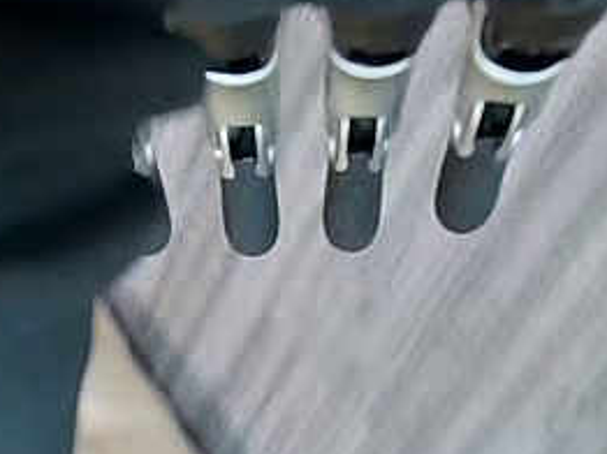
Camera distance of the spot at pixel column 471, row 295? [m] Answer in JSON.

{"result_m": 0.749}

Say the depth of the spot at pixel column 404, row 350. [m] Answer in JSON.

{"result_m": 0.787}

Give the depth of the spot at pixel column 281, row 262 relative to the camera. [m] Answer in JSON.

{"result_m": 0.924}

